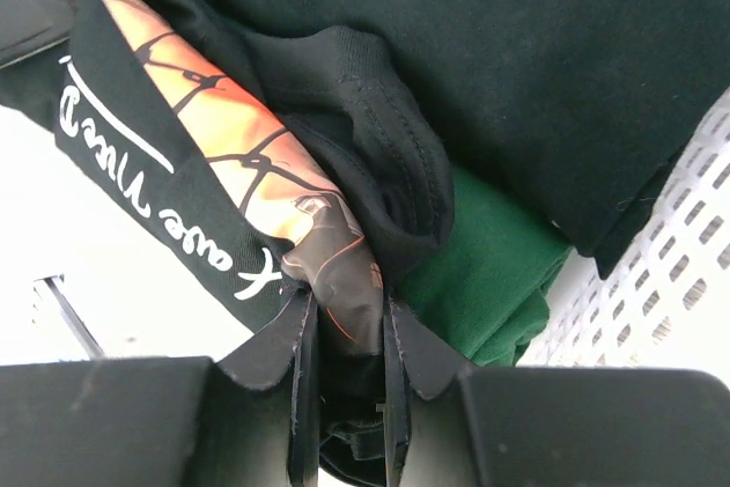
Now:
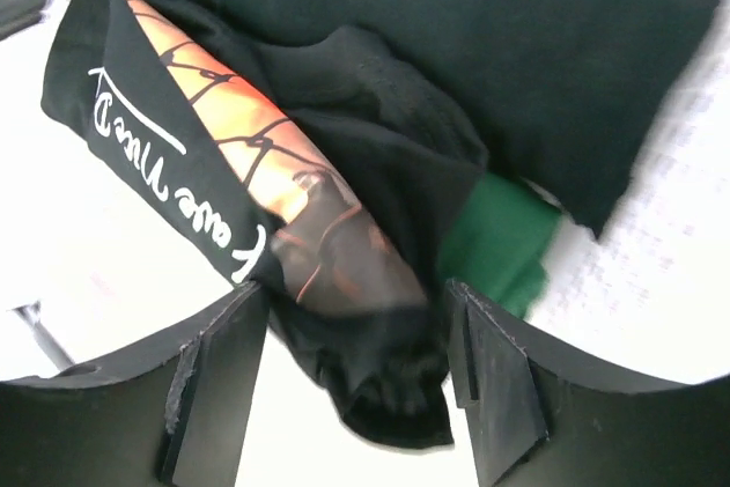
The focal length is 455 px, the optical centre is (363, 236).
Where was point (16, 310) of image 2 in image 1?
[44, 280]
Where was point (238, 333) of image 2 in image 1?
on the gripper
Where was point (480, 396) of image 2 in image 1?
on the gripper
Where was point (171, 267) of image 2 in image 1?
hidden
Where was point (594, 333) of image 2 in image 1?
hidden
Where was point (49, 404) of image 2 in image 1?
on the gripper
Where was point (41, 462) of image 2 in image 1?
on the gripper
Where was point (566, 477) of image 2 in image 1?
on the gripper
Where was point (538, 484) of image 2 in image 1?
on the gripper
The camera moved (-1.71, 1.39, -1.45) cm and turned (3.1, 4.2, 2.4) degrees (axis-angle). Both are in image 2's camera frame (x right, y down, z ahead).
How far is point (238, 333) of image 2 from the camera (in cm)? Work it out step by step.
Match in image 1: it moves with the camera, so can't triangulate
Depth by eye ≈ 11.6 cm
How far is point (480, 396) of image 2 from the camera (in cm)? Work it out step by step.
Match in image 1: it moves with the camera, so can't triangulate
Depth by eye ≈ 10.9 cm
